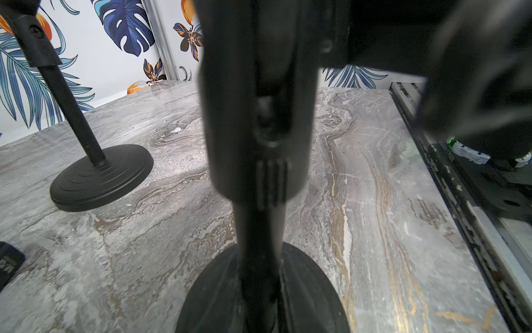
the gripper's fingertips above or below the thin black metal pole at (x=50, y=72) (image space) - below
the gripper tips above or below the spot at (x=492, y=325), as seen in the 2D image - above
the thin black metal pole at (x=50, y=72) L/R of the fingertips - left
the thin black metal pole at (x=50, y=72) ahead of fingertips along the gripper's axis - 146 mm
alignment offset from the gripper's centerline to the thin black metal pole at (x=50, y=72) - left: 219 mm / up: 75 mm
